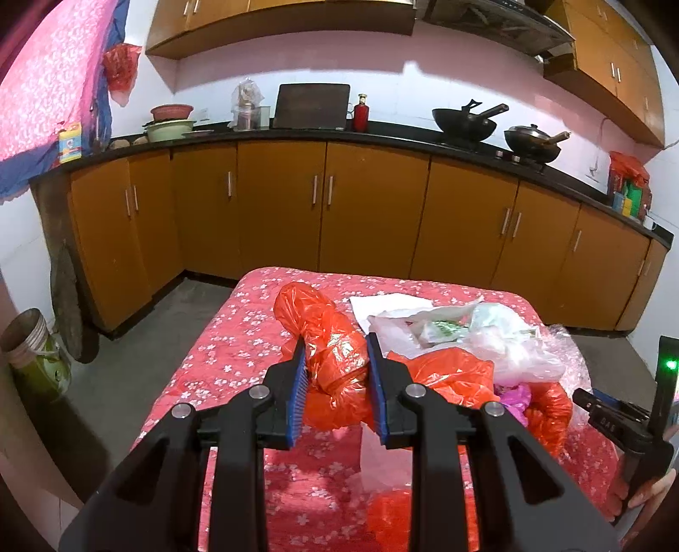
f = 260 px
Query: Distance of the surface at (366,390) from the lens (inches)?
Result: About 3.9in
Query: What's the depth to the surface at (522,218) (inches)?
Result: About 33.1in
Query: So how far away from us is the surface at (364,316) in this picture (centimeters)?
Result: About 35.9cm
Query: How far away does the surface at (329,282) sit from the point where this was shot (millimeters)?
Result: About 427mm
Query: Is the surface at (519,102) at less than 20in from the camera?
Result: No
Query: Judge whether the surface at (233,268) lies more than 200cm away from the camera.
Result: No
